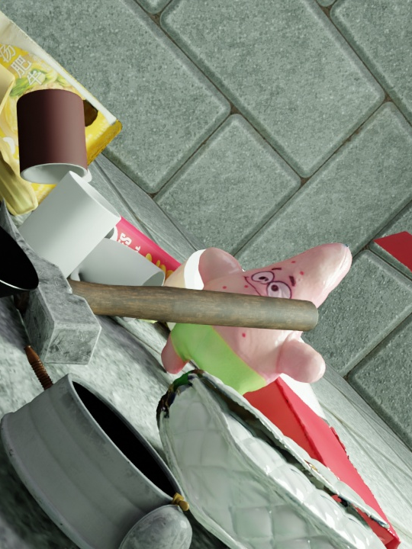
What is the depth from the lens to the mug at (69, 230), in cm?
75.8
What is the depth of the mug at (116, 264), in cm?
77.9
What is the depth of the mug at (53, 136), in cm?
77.5
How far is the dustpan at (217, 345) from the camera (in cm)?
96.3
